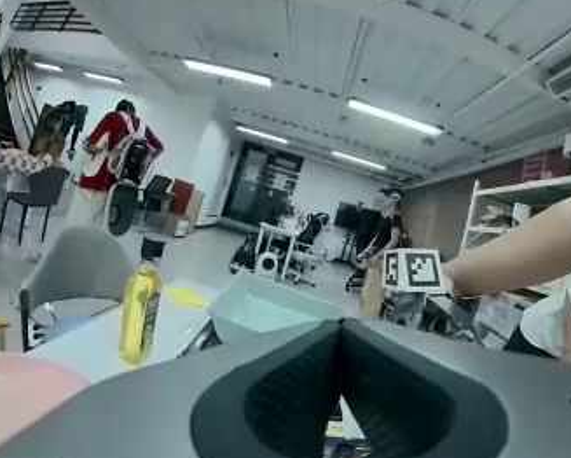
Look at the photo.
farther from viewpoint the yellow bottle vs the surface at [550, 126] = surface at [550, 126]
